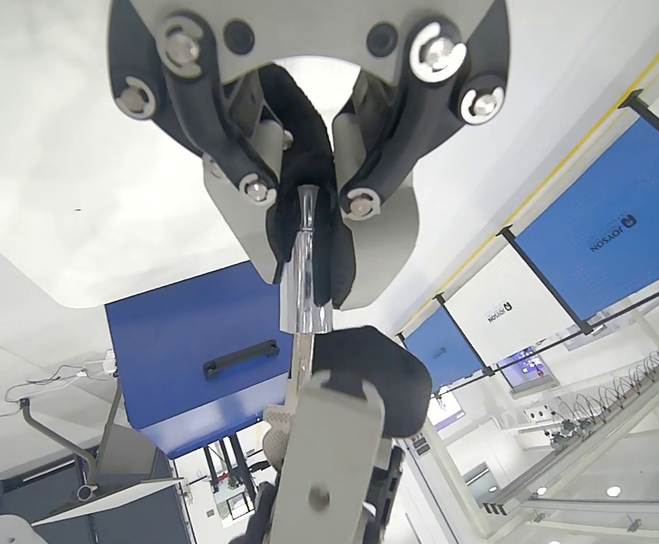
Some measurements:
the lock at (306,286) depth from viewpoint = 0.11 metres
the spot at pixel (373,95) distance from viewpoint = 0.08 metres
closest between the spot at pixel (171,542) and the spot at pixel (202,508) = the spot at pixel (171,542)
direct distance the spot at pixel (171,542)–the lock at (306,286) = 4.28 metres
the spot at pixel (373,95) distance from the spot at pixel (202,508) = 5.94 metres
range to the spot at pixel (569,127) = 2.20 metres
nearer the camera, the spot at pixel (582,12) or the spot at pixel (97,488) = the spot at pixel (582,12)
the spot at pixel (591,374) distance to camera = 4.79 metres
